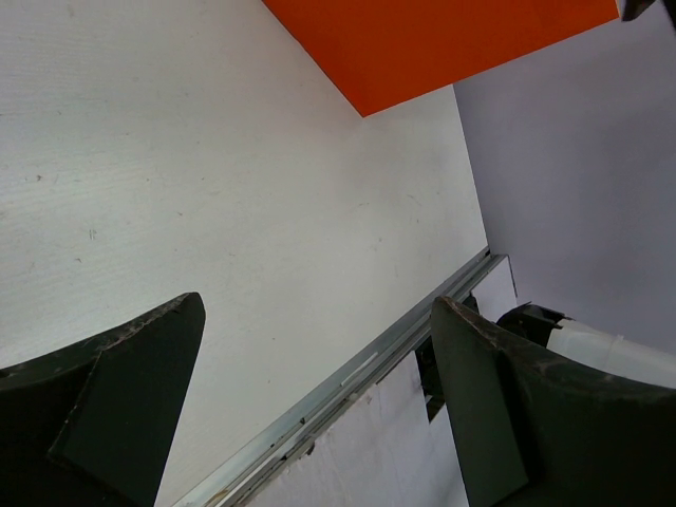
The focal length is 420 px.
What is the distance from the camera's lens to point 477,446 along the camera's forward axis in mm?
102

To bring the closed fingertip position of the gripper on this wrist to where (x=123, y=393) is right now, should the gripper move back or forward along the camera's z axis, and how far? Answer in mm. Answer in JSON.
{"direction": "back", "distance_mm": 55}

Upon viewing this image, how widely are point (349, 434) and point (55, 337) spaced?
301mm

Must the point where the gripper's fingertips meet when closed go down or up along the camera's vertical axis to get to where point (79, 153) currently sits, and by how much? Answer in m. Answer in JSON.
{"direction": "up", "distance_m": 0.086}

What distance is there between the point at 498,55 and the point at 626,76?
38.8 centimetres

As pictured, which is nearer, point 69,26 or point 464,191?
point 69,26

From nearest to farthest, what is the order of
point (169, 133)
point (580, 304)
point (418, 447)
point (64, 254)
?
point (64, 254), point (169, 133), point (418, 447), point (580, 304)

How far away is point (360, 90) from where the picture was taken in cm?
47.7

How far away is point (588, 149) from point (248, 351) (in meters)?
0.658

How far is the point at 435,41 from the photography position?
0.396 meters

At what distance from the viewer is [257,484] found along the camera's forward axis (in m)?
0.358

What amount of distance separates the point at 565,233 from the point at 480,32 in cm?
50.6

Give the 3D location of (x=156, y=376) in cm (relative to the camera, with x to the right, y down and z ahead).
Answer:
(-4.7, 3.2, 11.2)

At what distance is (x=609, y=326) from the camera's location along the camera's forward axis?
2.498ft

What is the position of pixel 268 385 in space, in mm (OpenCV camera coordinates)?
(-55, 115, 373)

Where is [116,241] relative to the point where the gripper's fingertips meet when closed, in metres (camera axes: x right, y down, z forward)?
(-0.143, -0.028, 0.138)

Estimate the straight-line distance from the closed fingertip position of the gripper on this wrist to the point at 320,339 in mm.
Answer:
287

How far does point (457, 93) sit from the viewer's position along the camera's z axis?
78.0 cm

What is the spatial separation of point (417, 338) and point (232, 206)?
1.074ft

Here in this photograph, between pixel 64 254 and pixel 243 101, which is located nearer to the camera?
pixel 64 254

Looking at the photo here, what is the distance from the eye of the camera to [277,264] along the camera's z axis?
0.393 m

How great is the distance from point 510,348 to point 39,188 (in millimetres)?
282

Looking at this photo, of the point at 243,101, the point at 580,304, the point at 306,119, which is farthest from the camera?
the point at 580,304

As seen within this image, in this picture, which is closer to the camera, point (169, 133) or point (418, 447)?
point (169, 133)

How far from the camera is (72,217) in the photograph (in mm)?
268

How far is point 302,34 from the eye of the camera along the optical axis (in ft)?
1.408

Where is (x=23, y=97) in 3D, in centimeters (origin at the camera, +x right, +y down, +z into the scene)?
(-18.9, -9.9, 25.3)
